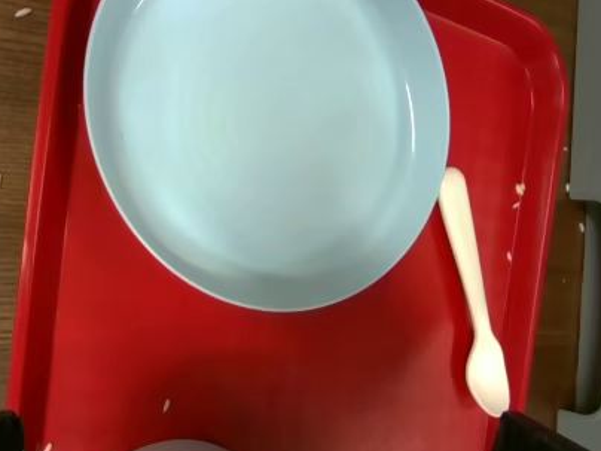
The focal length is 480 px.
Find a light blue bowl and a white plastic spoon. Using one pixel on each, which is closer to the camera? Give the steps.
Light blue bowl: pixel (267, 98), depth ≈ 23.6 cm
White plastic spoon: pixel (488, 383), depth ≈ 30.2 cm
Compare the depths: 23.6 < 30.2
Closer to the camera: light blue bowl
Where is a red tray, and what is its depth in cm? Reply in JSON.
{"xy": [323, 390], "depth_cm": 26.6}
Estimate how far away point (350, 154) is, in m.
0.256
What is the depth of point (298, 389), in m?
0.259
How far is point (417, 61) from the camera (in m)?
0.253
